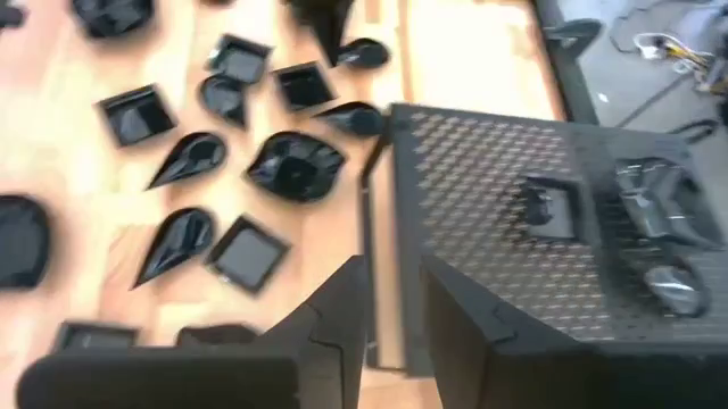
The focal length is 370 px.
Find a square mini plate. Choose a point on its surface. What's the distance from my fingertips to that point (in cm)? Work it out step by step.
Where the fingertips would meet: at (396, 271), depth ~ 10.9 cm
Square mini plate: at (248, 251), depth ~ 37.2 cm
Ahead = object depth - fingertip depth = 37.2 - 10.9 = 26.3 cm
Right of the fingertips ~ -12.4 cm
Down from the fingertips ~ 2.5 cm
Total distance = sqrt(ahead**2 + right**2 + down**2) = sqrt(26.3**2 + (-12.4)**2 + 2.5**2) = 29.2 cm
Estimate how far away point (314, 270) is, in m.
0.39
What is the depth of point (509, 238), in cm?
29.1
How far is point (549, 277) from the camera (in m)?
0.28
